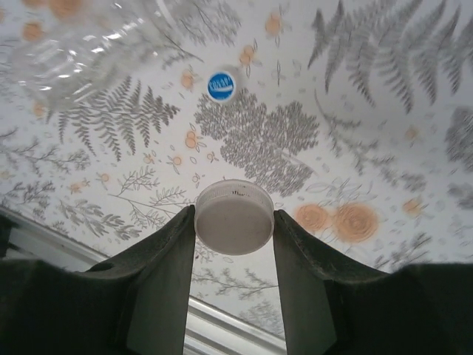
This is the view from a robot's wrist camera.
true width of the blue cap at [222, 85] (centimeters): 3
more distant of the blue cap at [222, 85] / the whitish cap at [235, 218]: blue cap
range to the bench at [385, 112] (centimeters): 26
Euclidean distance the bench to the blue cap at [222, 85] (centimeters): 15
